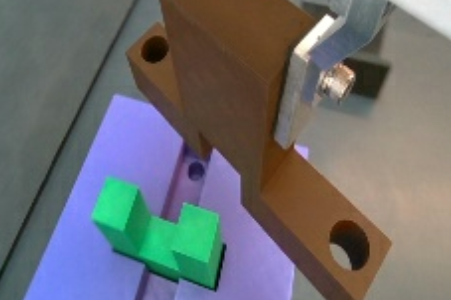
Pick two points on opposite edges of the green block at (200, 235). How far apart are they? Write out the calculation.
True span: about 5.4 cm
Opposite edges: (190, 278), (207, 211)
Apparent span = sqrt((207 - 190)^2 + (278 - 211)^2) = 69 px
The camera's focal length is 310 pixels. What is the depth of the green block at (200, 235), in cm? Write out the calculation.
Distance from the camera = focal length * true span / apparent span = 310 * 5.4 / 69 = 24.3 cm
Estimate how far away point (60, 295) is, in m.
0.278
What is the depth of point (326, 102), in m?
0.419
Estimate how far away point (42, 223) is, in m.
0.368
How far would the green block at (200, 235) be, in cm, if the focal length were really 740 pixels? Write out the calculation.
Distance from the camera = focal length * true span / apparent span = 740 * 5.4 / 69 = 57.9 cm
